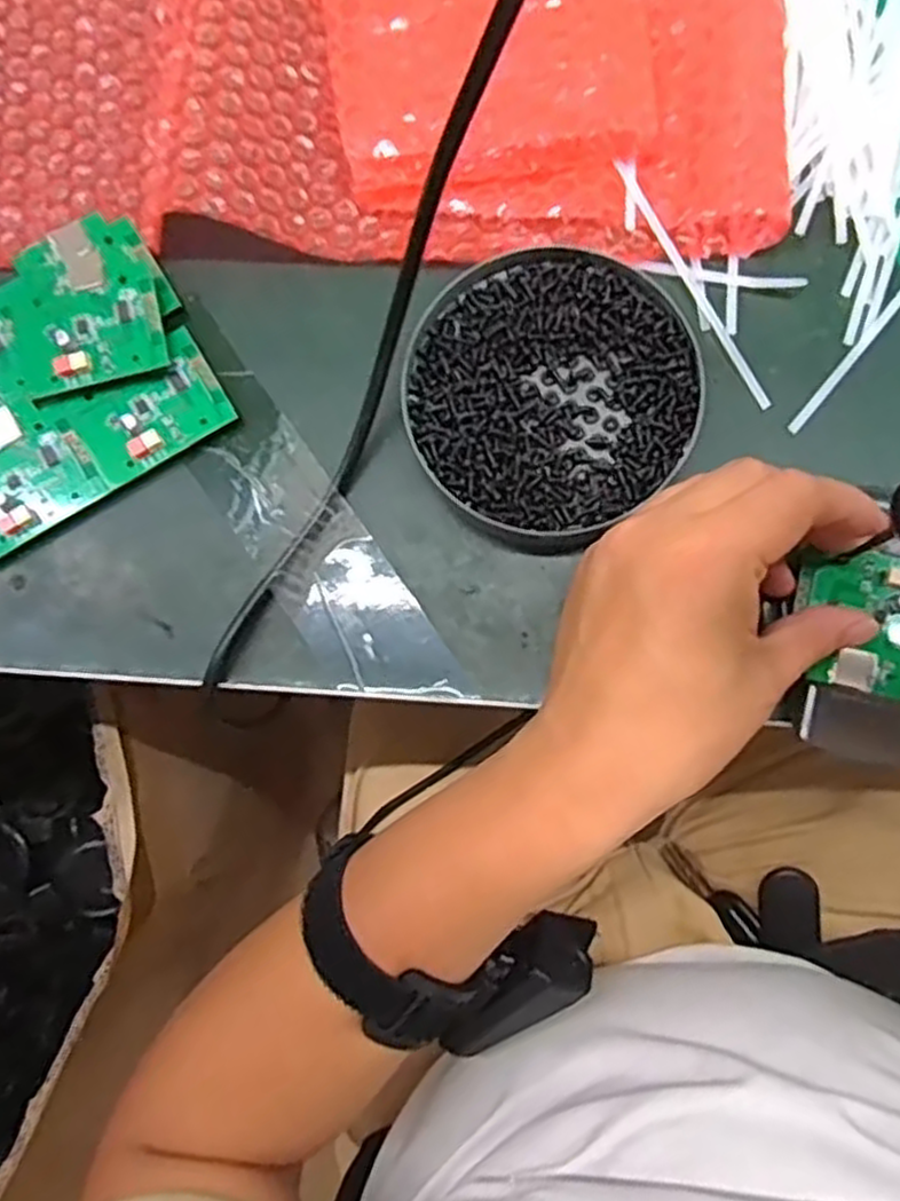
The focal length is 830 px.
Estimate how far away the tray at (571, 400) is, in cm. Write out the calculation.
Endpoints: (552, 246), (552, 555)
Real span ~ 12.2 cm
Span in the image = 555 - 246 = 309 px
Distance from the camera = focal length * real span / span in the image = 830 * 12.2 / 309 = 32.8 cm
